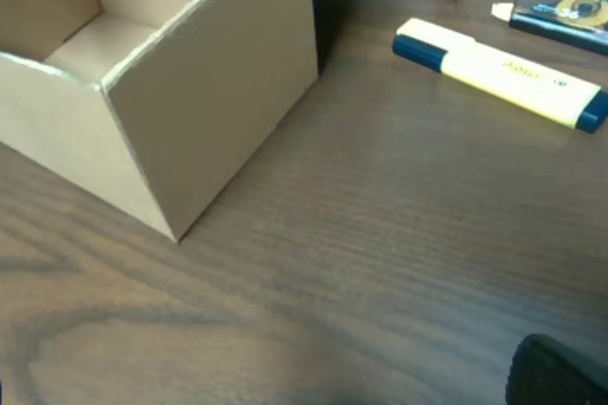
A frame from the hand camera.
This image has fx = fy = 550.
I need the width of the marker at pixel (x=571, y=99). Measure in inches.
0.9 inches
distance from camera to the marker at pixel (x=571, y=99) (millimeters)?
262 millimeters
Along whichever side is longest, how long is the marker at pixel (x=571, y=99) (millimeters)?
116 millimeters
